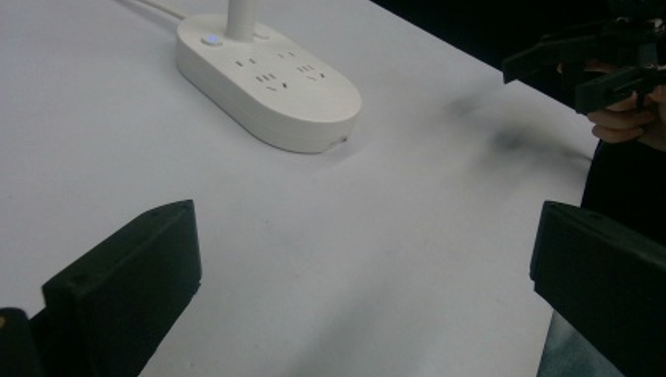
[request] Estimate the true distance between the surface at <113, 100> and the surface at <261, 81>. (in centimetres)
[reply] 10.5 cm
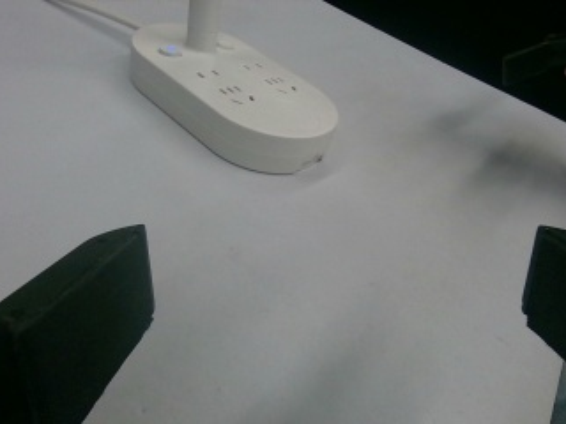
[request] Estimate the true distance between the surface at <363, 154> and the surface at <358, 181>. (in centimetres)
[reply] 3.8 cm
